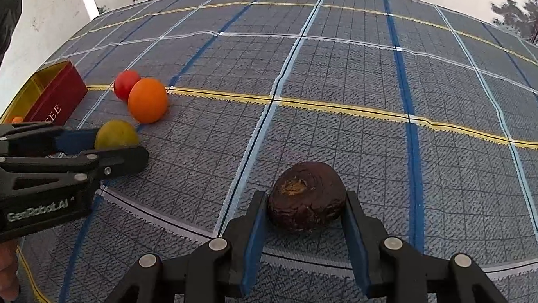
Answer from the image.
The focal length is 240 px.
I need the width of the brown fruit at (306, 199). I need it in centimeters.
~3.5 centimeters
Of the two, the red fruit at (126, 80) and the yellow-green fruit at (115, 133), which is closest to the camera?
the yellow-green fruit
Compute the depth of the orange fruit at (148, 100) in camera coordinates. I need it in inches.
~6.1 inches
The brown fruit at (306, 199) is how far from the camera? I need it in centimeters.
~10.4 centimeters
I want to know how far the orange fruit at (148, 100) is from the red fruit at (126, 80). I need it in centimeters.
~5.8 centimeters
